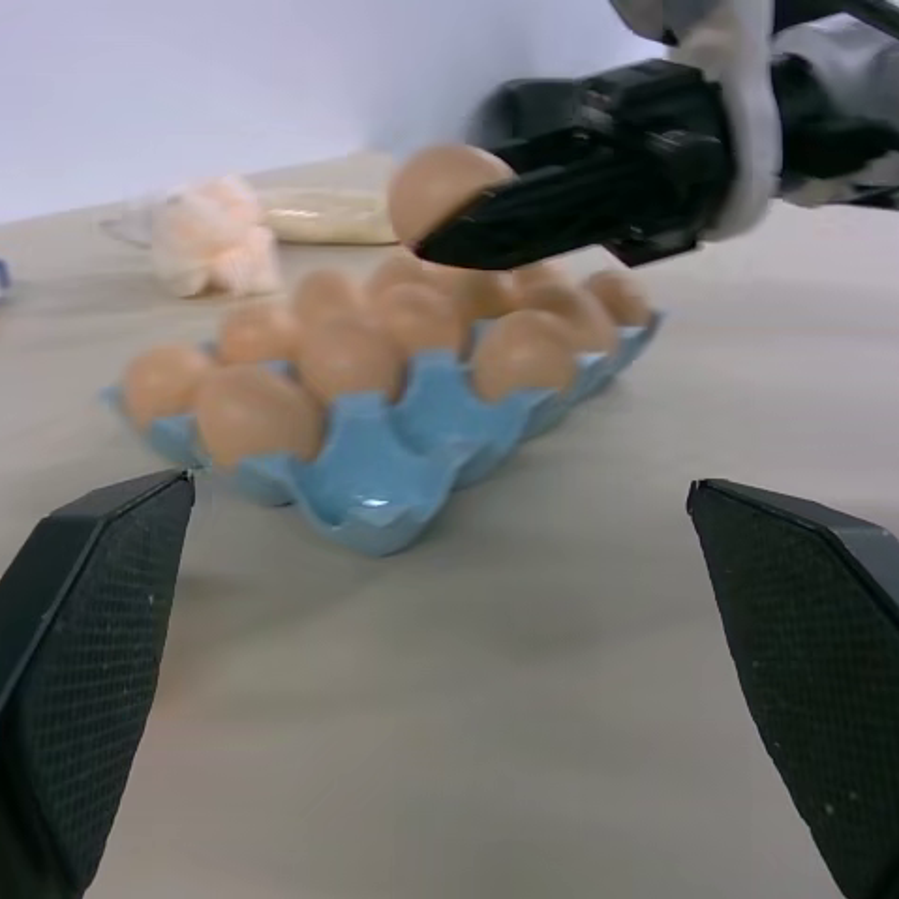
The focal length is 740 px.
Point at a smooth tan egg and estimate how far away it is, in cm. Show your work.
Location: (252, 413)
Edges: (197, 420), (322, 408)
Span in pixels = sqrt((322 - 197)**2 + (420 - 408)**2) = 126 px
True span ~ 4.2 cm
Depth = focal length * true span / span in pixels = 740 * 4.2 / 126 = 24.7 cm
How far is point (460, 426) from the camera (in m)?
0.270
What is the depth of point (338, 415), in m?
0.246
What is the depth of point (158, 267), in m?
0.479
